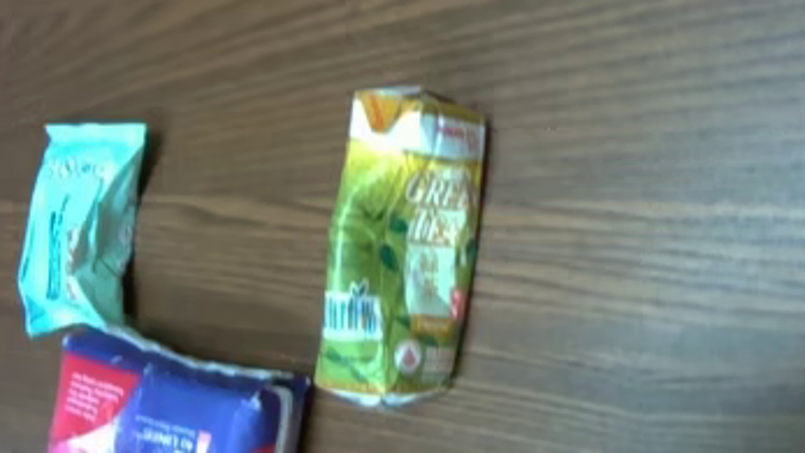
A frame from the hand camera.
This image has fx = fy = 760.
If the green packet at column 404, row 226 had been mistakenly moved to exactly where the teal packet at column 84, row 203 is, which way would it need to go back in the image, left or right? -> Right
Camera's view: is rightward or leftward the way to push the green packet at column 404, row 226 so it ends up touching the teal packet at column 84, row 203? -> Leftward
